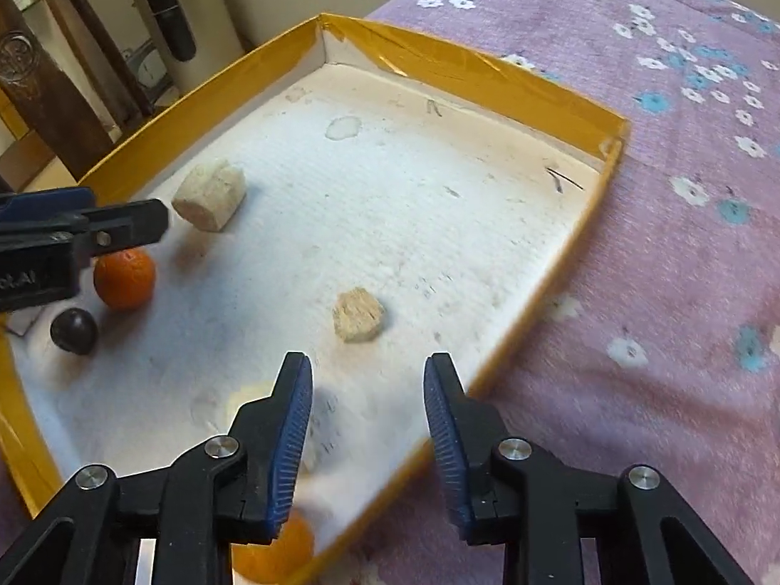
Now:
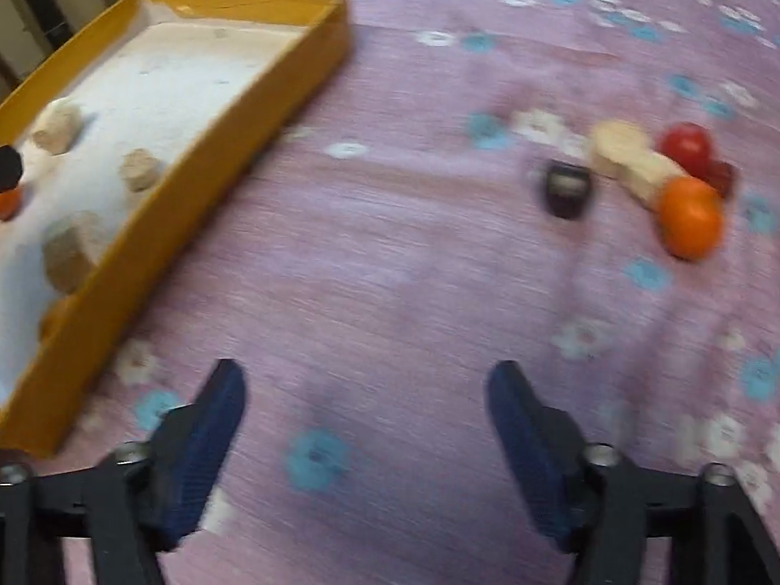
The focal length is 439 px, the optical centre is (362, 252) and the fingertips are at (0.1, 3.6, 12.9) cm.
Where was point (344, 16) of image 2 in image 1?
[620, 151]
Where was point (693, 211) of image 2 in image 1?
out of view
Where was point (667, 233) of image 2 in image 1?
out of view
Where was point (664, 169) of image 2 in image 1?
out of view
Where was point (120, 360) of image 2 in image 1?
[334, 576]
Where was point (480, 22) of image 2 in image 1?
[727, 177]
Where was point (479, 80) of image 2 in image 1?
[741, 271]
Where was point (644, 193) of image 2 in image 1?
out of view
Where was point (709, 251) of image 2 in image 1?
out of view
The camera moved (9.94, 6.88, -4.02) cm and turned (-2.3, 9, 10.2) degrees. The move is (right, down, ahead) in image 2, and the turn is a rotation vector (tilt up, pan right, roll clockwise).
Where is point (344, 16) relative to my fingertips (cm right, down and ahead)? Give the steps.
In image 1: (620, 151)
Lens distortion: too large to triangulate
Depth by eye ≈ 24.4 cm
Right of the camera ≈ -1.1 cm
Down from the camera ≈ -14.6 cm
Offset = (right, down, depth) - fingertips = (-1.1, -14.6, 24.4) - (0.1, 3.6, 12.9) = (-1.2, -18.2, 11.5) cm
If I closed now, would that point be between the fingertips? no
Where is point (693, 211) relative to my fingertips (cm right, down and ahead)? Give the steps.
In image 1: out of view, so can't triangulate
Depth by eye ≈ 13.9 cm
Right of the camera ≈ 13.3 cm
Down from the camera ≈ -1.6 cm
Offset = (right, down, depth) - fingertips = (13.3, -1.6, 13.9) - (0.1, 3.6, 12.9) = (13.2, -5.2, 1.0) cm
If I closed now, would that point be between the fingertips? no
